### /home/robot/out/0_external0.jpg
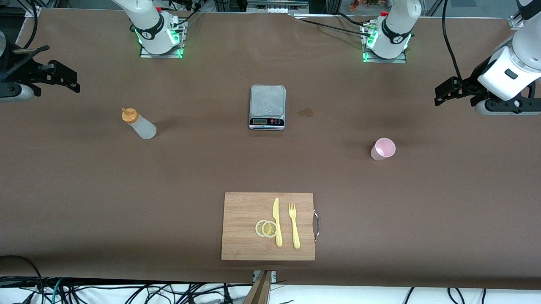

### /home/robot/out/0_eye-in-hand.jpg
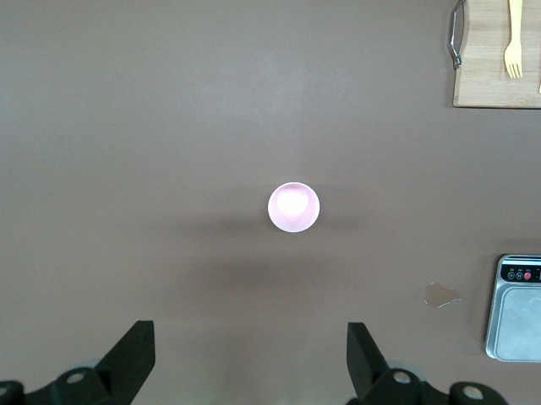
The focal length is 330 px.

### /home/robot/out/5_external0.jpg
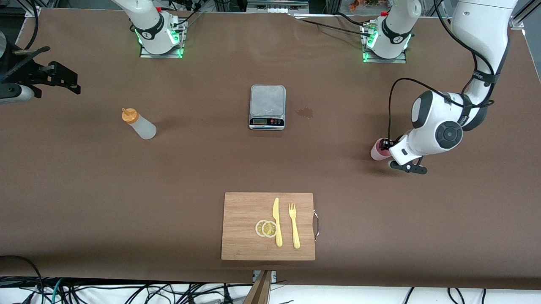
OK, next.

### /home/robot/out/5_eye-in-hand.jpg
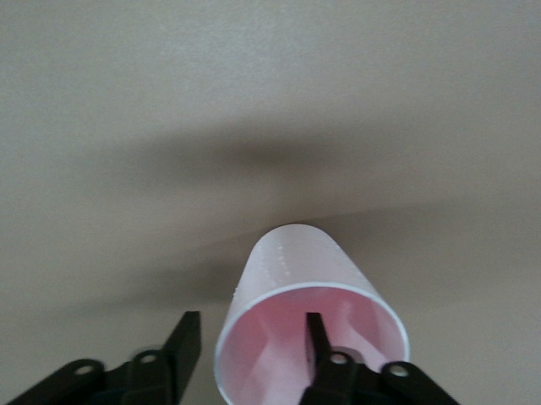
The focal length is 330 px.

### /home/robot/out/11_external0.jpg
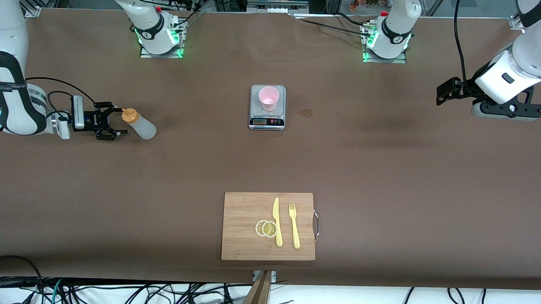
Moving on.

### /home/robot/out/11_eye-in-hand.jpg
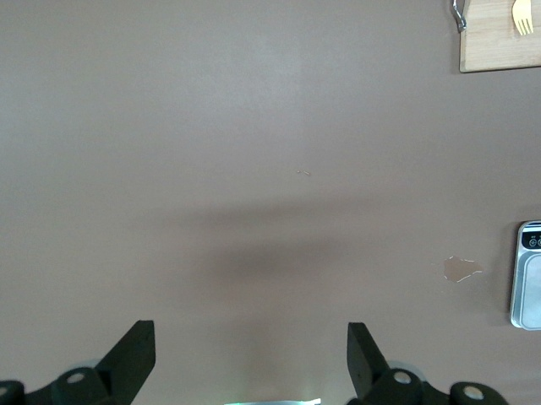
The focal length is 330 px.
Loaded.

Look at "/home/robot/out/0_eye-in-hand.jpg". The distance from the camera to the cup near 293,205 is 564 millimeters.
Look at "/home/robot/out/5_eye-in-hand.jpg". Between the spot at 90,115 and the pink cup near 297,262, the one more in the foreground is the pink cup near 297,262.
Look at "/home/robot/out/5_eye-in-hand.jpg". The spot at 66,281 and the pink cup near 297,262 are 153 millimeters apart.
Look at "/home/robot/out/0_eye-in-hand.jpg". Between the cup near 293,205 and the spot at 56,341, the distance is 517 millimeters.
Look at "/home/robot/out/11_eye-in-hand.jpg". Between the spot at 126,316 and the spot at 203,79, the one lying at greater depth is the spot at 126,316.
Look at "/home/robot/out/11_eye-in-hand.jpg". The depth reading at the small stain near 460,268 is 591 millimeters.
